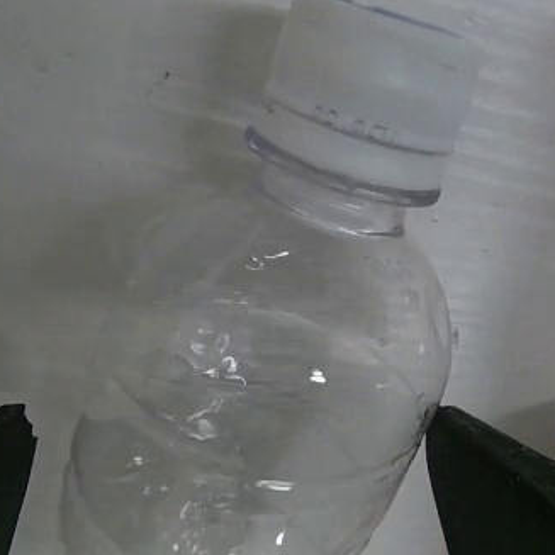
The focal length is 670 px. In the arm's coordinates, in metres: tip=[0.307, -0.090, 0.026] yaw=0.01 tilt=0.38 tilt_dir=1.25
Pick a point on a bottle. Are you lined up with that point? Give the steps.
Bottle: at (275, 353)
Where the gripper would land: (226, 418)
Error right in the picture ~ 0.012 m
Error up in the picture ~ 0.014 m
Picture right, in the arm's axes = (cos(yaw), sin(yaw)) = (cos(0.01), sin(0.01)) = (1.000, 0.010)
Picture up, in the arm's axes = (-sin(yaw), cos(yaw)) = (-0.010, 1.000)
Move = error right * picture right + error up * picture up = 0.012 * (1.000, 0.010) + 0.014 * (-0.010, 1.000) = (0.012, 0.014) m
Goal = tip + move = (0.307, -0.090) + (0.012, 0.014) = (0.319, -0.076) m
Distance to move = sqrt(0.012**2 + 0.014**2) = 0.018 m
Lined up (within 0.02 m)? 0.018 < 0.02, so yes
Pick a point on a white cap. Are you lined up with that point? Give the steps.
White cap: at (370, 87)
Where the gripper would land: (226, 418)
Error right in the picture ~ 0.030 m
Error up in the picture ~ 0.069 m
Picture right, in the arm's axes = (cos(yaw), sin(yaw)) = (cos(0.01), sin(0.01)) = (1.000, 0.010)
Picture up, in the arm's axes = (-sin(yaw), cos(yaw)) = (-0.010, 1.000)
Move = error right * picture right + error up * picture up = 0.030 * (1.000, 0.010) + 0.069 * (-0.010, 1.000) = (0.029, 0.069) m
Goal = tip + move = (0.307, -0.090) + (0.029, 0.069) = (0.336, -0.021) m
Distance to move = sqrt(0.029**2 + 0.069**2) = 0.075 m
Lined up (within 0.02 m)? 0.075 >= 0.02, so no
